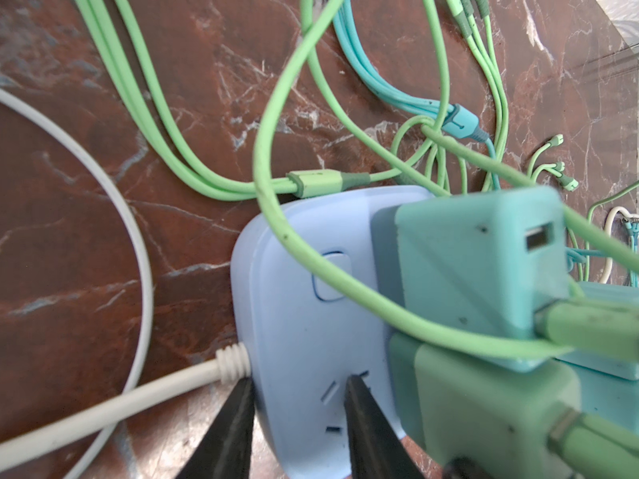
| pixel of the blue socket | <291, 298> |
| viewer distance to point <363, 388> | 0.086 metres |
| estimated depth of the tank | no tank visible |
